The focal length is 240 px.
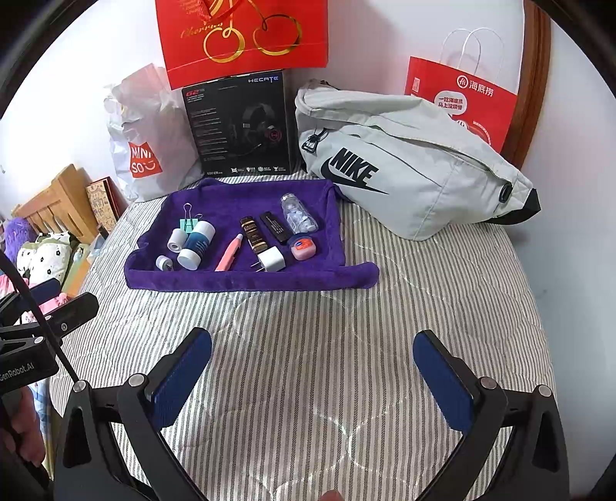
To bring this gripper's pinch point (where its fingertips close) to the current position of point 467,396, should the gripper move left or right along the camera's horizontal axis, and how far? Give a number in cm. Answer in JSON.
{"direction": "right", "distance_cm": 5.0}

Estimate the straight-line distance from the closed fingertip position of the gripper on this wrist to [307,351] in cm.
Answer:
15.3

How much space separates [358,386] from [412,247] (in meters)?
0.23

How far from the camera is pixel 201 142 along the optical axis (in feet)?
1.40

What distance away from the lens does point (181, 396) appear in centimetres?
7.1

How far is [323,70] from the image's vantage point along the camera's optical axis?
0.37 meters

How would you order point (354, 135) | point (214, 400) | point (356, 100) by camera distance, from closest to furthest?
1. point (214, 400)
2. point (356, 100)
3. point (354, 135)

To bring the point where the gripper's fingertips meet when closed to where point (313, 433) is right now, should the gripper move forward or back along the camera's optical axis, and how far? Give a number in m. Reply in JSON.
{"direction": "forward", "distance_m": 0.074}

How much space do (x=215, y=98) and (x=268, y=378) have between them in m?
0.48

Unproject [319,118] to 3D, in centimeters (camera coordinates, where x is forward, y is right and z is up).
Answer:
(35.3, 1.1, 24.7)

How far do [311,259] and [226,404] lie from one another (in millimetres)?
226

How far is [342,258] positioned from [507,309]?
28.6cm

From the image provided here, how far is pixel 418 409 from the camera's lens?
8.33 inches

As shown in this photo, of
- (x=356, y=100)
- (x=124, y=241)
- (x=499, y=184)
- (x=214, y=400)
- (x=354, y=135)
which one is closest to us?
(x=214, y=400)

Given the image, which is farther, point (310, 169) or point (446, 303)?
point (310, 169)

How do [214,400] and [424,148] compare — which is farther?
[424,148]

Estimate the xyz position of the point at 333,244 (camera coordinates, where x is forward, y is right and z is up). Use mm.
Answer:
(319, 29, 23)

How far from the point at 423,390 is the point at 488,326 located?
144mm

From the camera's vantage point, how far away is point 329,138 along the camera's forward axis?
0.39 meters

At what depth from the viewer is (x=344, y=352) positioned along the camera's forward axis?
263mm

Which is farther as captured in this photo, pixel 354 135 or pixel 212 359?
pixel 354 135

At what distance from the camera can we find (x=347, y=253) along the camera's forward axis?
0.35m

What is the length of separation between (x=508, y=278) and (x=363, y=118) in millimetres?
379

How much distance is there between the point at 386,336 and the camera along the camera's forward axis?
0.27 meters

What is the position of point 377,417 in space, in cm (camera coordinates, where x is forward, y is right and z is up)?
(21.2, 7.1, -16.9)

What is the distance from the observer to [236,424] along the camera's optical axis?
0.683 ft

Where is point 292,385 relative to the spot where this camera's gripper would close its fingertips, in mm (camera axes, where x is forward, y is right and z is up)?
(109, -24, -101)
